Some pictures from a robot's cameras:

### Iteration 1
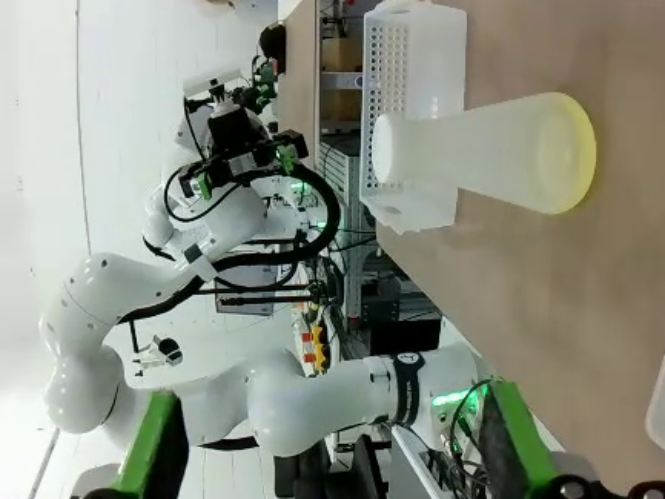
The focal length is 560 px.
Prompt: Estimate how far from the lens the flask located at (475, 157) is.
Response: Approx. 0.32 meters


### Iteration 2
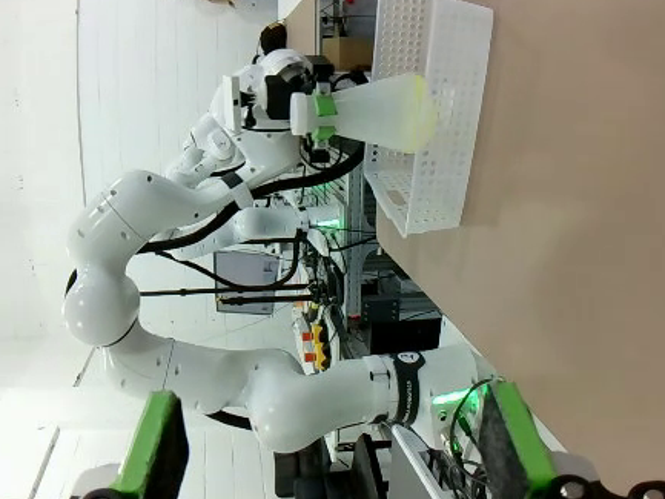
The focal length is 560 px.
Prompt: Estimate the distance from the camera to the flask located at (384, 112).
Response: Approx. 0.66 meters

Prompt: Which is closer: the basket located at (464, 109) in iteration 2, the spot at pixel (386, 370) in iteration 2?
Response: The basket located at (464, 109) in iteration 2

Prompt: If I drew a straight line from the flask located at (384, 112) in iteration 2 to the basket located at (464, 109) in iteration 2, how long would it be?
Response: Approx. 0.10 meters

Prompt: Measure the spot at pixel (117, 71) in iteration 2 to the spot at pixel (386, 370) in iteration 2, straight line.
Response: Approx. 4.09 meters

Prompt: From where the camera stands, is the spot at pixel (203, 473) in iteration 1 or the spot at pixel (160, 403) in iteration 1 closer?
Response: The spot at pixel (160, 403) in iteration 1

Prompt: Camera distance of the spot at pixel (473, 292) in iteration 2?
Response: Approx. 0.64 meters

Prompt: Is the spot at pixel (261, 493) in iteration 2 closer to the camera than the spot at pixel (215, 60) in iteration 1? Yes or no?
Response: Yes

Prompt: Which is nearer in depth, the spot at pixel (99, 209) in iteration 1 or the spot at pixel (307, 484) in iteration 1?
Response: The spot at pixel (307, 484) in iteration 1

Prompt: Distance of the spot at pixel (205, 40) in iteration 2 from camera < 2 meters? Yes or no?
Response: No

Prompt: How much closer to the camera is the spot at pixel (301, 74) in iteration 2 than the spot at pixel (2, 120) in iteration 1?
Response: 3.23 meters

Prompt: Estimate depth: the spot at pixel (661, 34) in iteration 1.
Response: Approx. 0.32 meters

